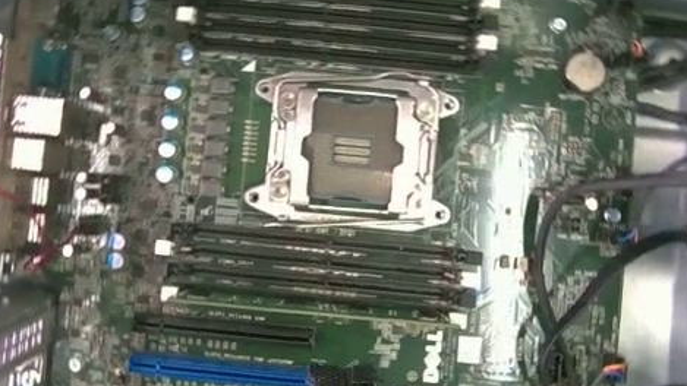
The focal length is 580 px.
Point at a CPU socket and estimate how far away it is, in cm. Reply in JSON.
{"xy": [352, 138], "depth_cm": 29.6}
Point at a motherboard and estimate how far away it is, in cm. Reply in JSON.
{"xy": [286, 165], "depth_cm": 29.4}
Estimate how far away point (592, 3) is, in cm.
30.0
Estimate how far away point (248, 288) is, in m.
0.296
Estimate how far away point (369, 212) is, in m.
0.295
